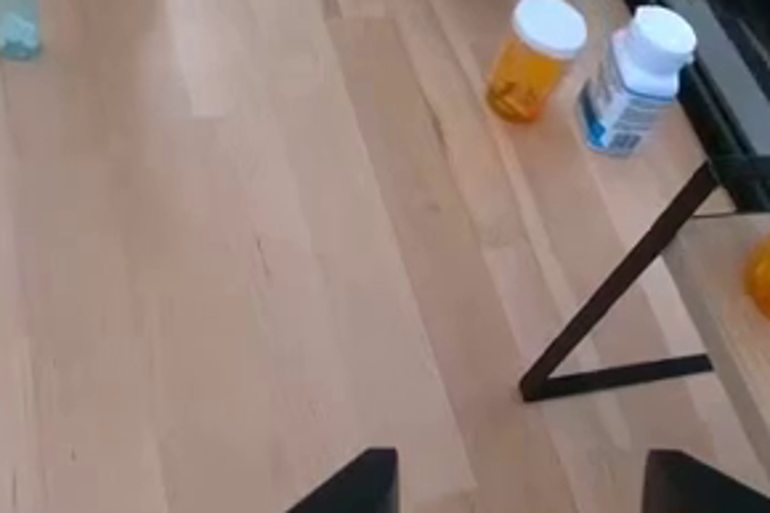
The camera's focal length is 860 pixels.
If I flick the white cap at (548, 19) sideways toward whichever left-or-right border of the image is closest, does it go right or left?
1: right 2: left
1
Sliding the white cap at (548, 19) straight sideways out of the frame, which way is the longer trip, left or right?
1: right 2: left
2
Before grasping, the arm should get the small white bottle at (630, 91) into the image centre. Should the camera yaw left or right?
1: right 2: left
1
